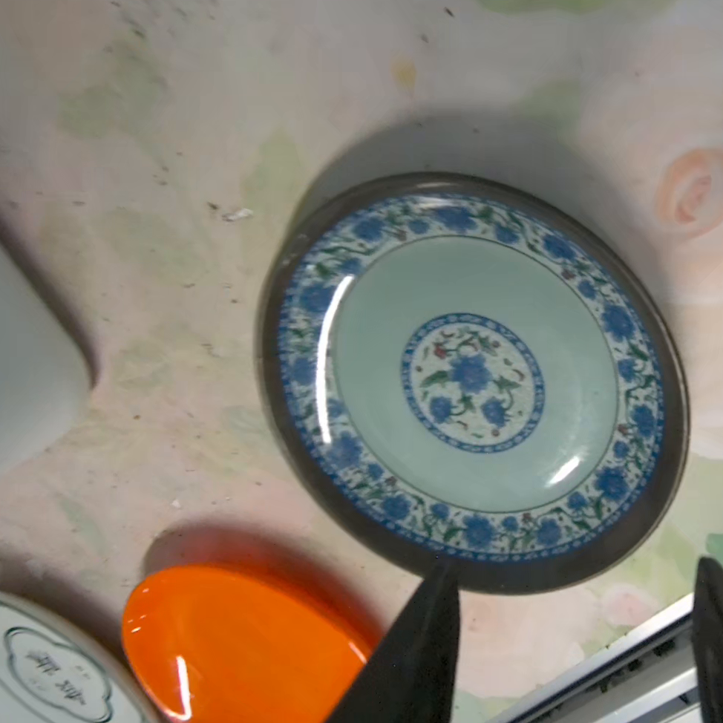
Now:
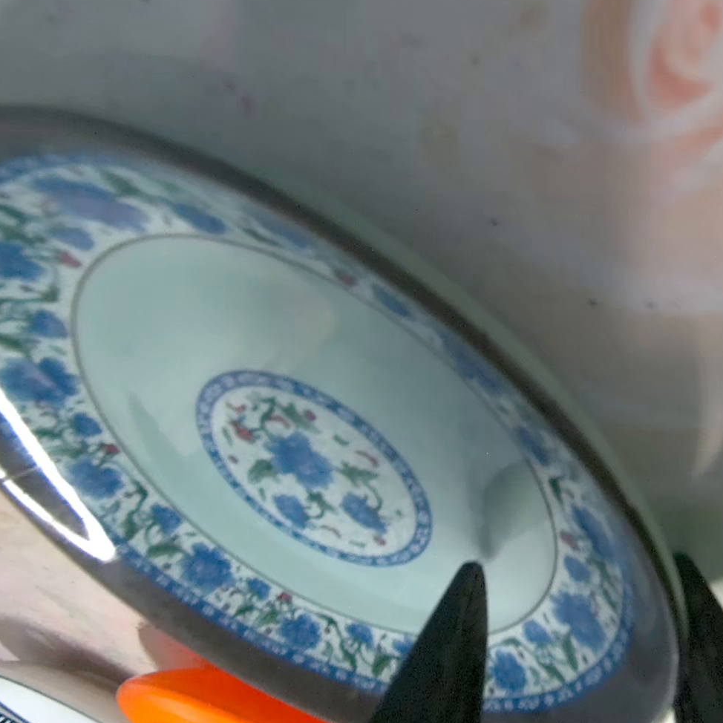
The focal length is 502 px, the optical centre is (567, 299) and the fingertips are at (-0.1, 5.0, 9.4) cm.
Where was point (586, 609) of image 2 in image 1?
[618, 475]
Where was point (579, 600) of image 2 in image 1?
[615, 470]
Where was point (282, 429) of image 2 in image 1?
[471, 351]
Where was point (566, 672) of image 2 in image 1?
[592, 522]
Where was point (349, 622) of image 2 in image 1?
[434, 502]
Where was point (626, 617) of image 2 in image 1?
[648, 470]
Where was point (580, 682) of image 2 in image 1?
[602, 525]
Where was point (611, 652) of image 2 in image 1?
[630, 497]
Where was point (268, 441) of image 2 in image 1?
[455, 358]
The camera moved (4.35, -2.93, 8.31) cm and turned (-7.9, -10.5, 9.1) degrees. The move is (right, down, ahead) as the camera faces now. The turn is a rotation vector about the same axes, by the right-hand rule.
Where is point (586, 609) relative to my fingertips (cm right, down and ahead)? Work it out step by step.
In image 1: (618, 475)
Lens distortion: small
Without the rotation = (618, 475) rotated by (7.9, 10.5, -9.1) degrees = (732, 388)
Disparity in y = 388 - 609 = -221 px
Pixels from centre = 388 - 299 = 89 px
Depth = (focal length * move down - pixels from centre * move ahead) / disparity = (502 * (-2.93) - 89 * 8.31) / (-221) = (-1470.86 - 739.59) / (-221) = -2210.45 / (-221) = 10.0 cm
Right of the camera ~ 0.3 cm
Down from the camera ~ 5.8 cm
Offset = (right, down, depth) - fingertips = (0.3, 5.8, 10.0) - (-0.1, 5.0, 9.4) = (0.4, 0.8, 0.6) cm
Between the fingers? yes
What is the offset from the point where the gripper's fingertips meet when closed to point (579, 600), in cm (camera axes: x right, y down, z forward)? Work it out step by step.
In image 1: (615, 470)
Lens distortion: small
Without the rotation = (615, 470) rotated by (7.9, 10.5, -9.1) degrees = (728, 384)
Disparity in y = 384 - 600 = -216 px
Pixels from centre = 384 - 299 = 85 px
Depth = (focal length * move down - pixels from centre * move ahead) / disparity = (502 * (-2.93) - 85 * 8.31) / (-216) = (-1470.86 - 706.35) / (-216) = -2177.21 / (-216) = 10.1 cm
Right of the camera ~ 0.2 cm
Down from the camera ~ 5.7 cm
Offset = (right, down, depth) - fingertips = (0.2, 5.7, 10.1) - (-0.1, 5.0, 9.4) = (0.3, 0.7, 0.7) cm
Between the fingers? yes
